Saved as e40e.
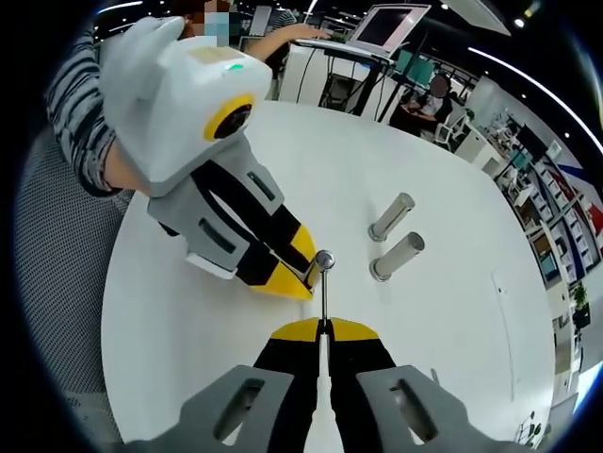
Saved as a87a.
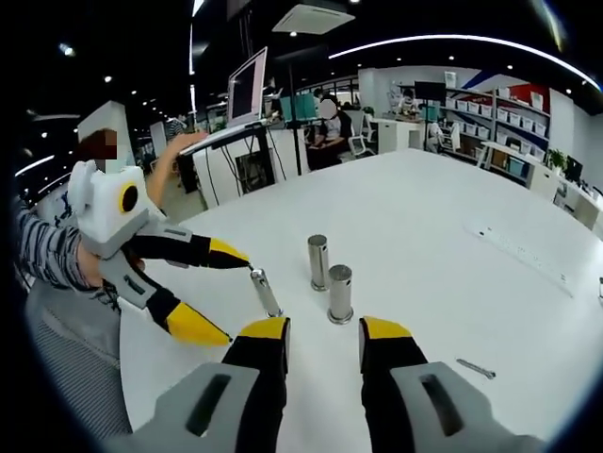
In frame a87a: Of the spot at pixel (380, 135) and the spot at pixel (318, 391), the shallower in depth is the spot at pixel (318, 391).
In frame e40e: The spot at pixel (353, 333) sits 89 mm from the camera.
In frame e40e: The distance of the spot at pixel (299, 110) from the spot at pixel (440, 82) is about 2066 mm.
